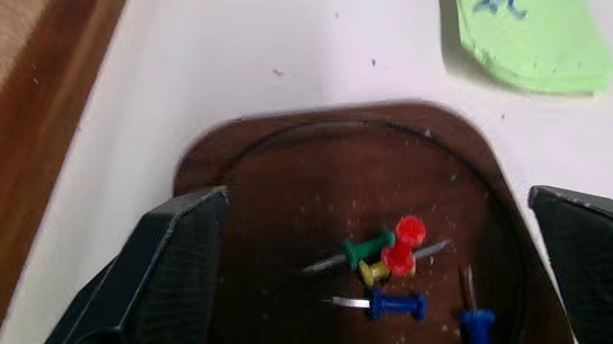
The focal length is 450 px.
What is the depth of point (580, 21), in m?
0.21
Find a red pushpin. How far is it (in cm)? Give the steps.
Position in the image: (410, 231)
Edge pixels: (390, 271), (419, 220)
Apparent size = √((419 − 390)² + (271 − 220)²) = 59 px
Actual size ≈ 1.8 cm
Distance from the camera = focal length × actual size ÷ apparent size = 450 × 1.8 ÷ 59 = 13.7 cm
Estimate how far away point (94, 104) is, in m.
0.17
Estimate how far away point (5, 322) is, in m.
0.12
